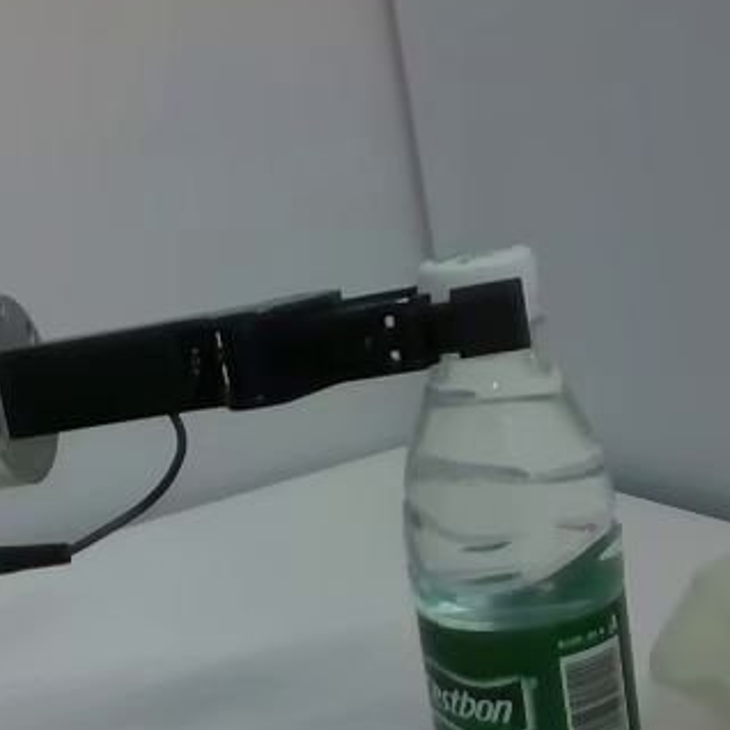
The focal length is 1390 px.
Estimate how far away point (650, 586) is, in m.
0.60
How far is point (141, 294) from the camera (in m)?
0.82
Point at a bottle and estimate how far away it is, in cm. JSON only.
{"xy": [513, 538], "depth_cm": 36.4}
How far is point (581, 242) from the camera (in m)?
0.73
